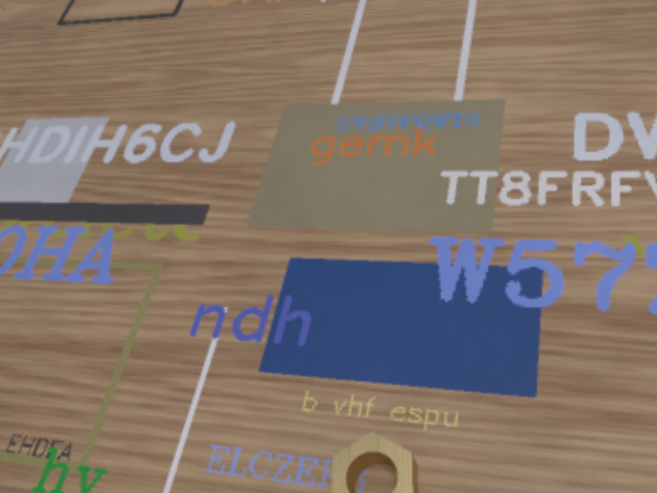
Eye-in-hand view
Out of the nut at pixel column 357, row 465 and the spot at column 593, row 41, which one is the farther away? That would be the spot at column 593, row 41.
Out of the spot at column 492, row 51 and the spot at column 622, row 208, which one is the farther away? That would be the spot at column 492, row 51.
Out of the spot at column 644, row 4 and the spot at column 480, row 365, which one is the farther away? That would be the spot at column 644, row 4.
Tell me if the spot at column 438, row 257 is nearer to the camera than 0.65 meters. True or false? True
What's the 3D distance the spot at column 492, row 51 to the nut at pixel column 357, row 465 in m? I get 0.206 meters.
Now find how far the spot at column 480, row 365 is from the spot at column 438, row 257. Use m. Around 0.049 meters, point to point.
